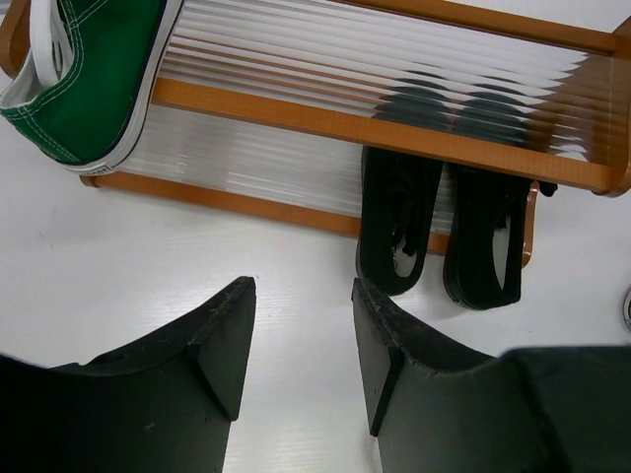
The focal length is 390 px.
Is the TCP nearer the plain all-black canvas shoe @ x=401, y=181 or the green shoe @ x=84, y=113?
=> green shoe
